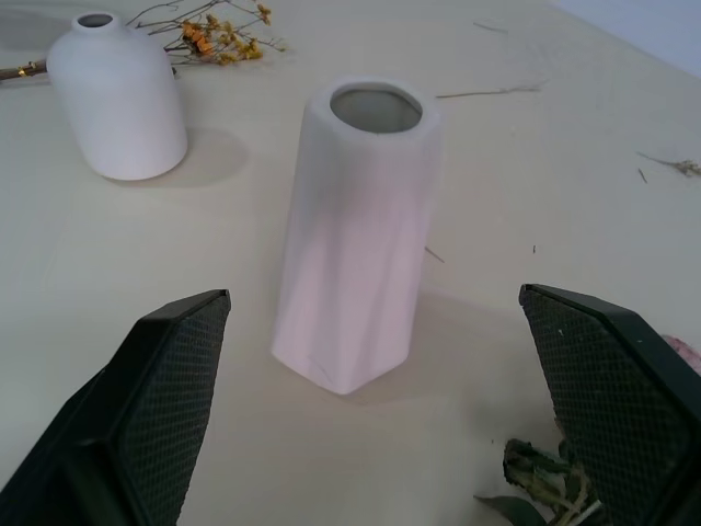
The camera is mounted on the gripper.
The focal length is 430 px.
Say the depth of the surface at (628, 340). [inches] Its depth is about 2.7 in.
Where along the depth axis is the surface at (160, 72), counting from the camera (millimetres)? 268 mm, roughly.
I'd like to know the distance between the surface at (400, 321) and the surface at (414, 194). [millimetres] Estimated: 63 mm.
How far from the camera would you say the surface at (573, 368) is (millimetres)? It's 81 mm away.
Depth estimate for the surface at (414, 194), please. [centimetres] Approximately 15.7 cm.
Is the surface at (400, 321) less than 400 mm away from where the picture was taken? Yes.
